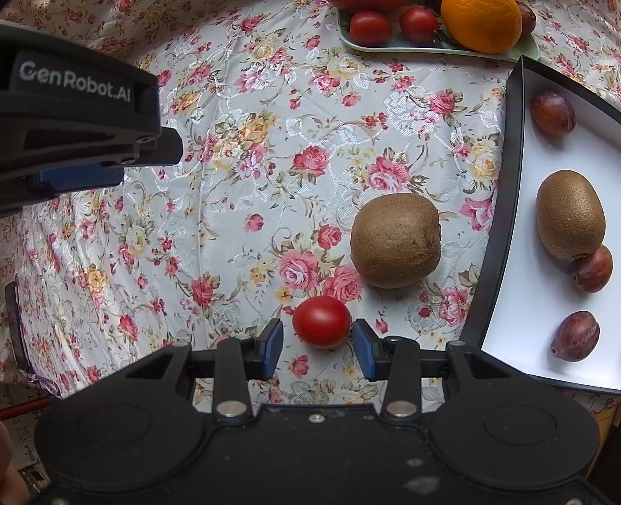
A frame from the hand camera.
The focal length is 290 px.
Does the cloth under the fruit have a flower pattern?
Yes, it does.
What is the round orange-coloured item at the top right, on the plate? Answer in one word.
Orange
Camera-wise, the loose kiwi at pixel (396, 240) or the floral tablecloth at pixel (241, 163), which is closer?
Closer: the loose kiwi
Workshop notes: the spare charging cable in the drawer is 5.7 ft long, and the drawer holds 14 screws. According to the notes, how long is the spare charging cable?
The spare charging cable is 5.7 ft long.
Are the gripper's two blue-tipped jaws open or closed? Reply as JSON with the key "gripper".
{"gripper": "open"}
